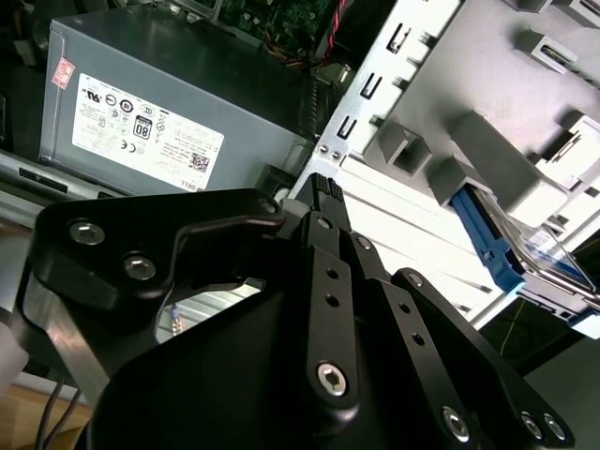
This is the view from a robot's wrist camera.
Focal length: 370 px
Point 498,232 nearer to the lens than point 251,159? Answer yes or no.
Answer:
No
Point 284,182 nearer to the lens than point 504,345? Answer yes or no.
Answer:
Yes
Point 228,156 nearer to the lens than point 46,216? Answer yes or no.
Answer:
No
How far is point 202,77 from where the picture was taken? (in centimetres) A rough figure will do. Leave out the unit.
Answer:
20
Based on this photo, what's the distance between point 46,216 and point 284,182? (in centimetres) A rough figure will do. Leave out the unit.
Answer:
14
